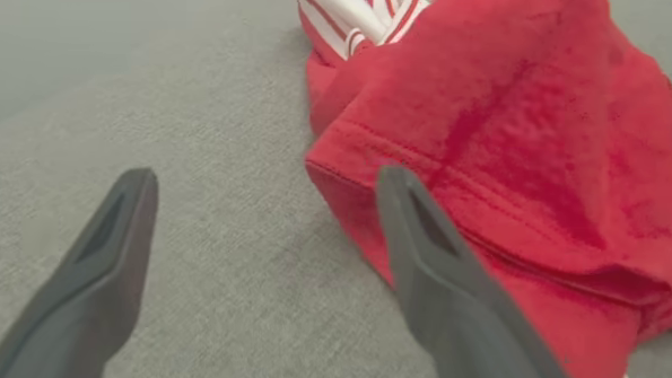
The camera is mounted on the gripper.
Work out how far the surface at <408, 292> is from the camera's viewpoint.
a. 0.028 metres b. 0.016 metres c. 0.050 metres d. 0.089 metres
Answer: d
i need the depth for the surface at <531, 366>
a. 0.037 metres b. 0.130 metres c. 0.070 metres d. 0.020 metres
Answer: c
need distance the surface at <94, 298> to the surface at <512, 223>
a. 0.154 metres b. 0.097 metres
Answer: a
